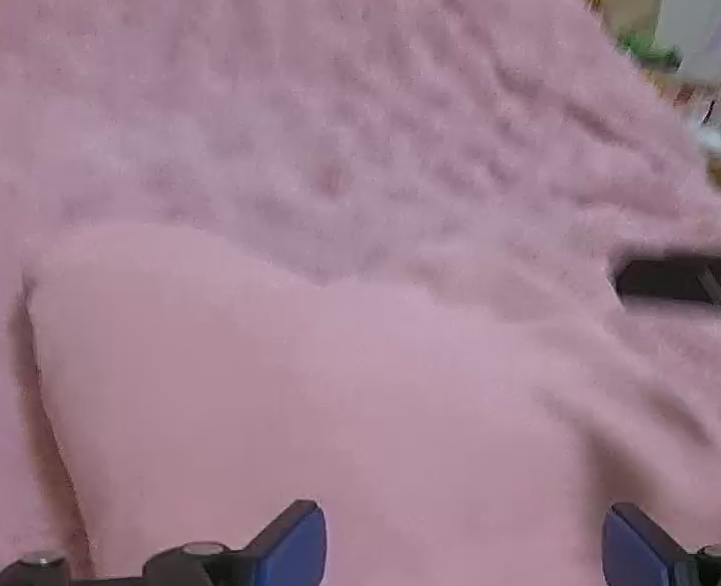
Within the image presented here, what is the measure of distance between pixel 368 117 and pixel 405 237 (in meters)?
0.280

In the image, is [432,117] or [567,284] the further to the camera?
[432,117]

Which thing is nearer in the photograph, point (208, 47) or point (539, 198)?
point (539, 198)

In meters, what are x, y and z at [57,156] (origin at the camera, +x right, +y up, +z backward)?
(-0.240, 0.108, -0.546)

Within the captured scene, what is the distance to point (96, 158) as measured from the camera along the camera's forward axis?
0.559m

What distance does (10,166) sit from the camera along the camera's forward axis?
20.20 inches

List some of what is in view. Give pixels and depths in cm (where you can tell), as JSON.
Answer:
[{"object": "smooth pink garment", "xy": [349, 422]}, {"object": "fluffy pink blanket", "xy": [149, 82], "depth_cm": 72.6}]

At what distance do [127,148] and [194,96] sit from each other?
15.7 cm

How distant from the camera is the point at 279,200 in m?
0.545

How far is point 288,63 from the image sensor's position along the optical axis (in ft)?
2.686

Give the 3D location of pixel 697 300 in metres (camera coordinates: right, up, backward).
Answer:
(0.099, -0.002, -0.204)

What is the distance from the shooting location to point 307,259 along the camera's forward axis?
0.477 m

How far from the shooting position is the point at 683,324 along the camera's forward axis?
1.618ft

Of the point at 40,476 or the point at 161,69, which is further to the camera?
the point at 161,69

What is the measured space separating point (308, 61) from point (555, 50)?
14.28 inches

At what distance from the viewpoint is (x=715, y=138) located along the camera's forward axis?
0.989m

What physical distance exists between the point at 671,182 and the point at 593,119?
6.57 inches

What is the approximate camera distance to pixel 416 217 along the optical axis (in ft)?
1.852
